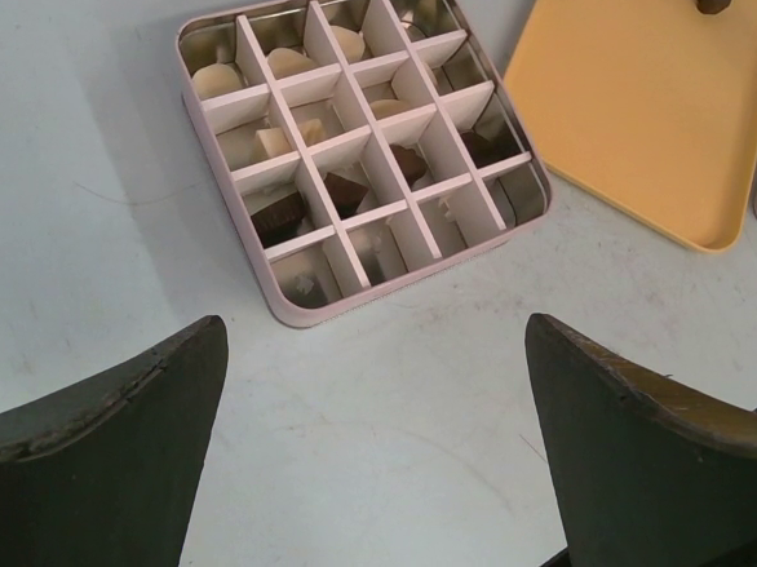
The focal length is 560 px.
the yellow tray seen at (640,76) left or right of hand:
Right.
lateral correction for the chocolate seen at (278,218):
Left.
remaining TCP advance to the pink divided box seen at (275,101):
19.1 centimeters.
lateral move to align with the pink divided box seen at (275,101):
Left 5.9 centimeters.
